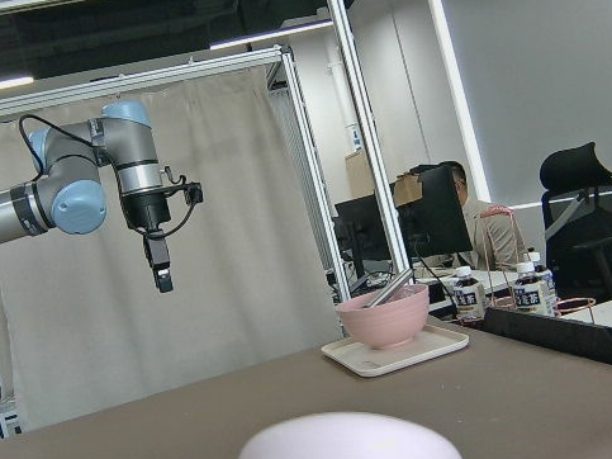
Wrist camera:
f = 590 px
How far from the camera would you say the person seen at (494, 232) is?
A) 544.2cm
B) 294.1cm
B
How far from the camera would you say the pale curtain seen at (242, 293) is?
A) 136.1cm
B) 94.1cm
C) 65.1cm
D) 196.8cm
D
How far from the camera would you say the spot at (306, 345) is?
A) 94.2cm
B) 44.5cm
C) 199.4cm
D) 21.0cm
C
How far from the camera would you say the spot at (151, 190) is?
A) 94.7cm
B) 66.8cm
A
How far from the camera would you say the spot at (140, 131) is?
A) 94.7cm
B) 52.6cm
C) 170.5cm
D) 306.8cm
A
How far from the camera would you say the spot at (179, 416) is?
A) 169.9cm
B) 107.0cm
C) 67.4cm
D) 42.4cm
B
